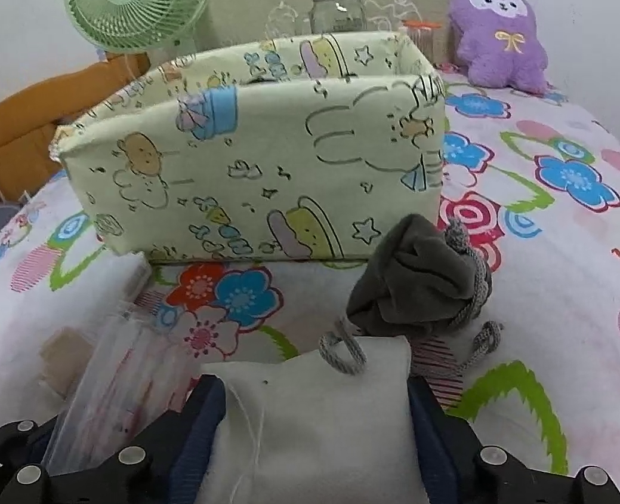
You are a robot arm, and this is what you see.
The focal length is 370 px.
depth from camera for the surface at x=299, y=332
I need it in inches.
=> 6.6in
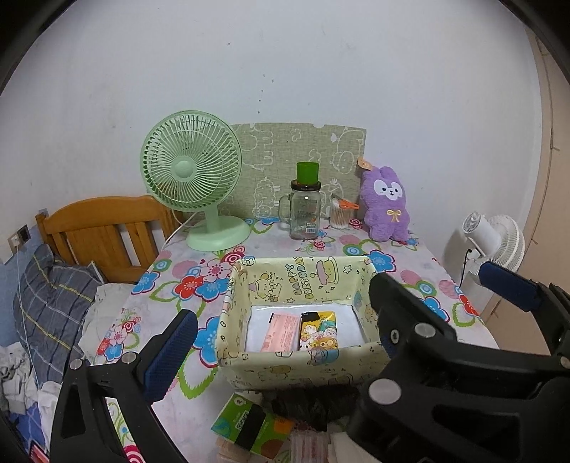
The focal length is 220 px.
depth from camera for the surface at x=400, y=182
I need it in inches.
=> 22.5in
